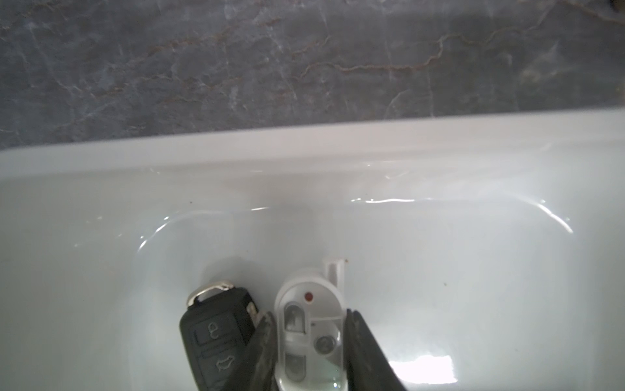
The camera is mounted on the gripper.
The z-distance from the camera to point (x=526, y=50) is 0.104 m.
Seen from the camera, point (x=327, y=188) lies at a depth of 0.109 m.
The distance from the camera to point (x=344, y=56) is 0.108 m.
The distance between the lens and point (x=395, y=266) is 0.107 m.
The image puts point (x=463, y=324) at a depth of 0.105 m.
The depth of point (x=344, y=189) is 0.108 m.
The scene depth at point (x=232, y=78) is 0.110 m.
